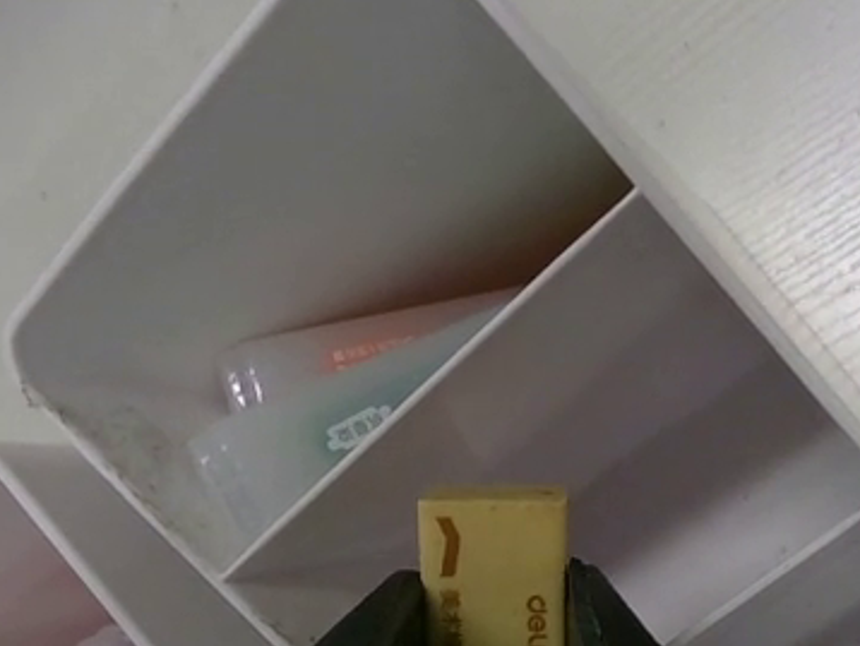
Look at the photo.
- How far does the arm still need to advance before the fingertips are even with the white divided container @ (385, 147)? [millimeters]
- 56 mm
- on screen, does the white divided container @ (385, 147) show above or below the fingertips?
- Above
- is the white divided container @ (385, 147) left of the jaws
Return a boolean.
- True
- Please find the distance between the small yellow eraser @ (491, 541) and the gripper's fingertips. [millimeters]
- 19 mm
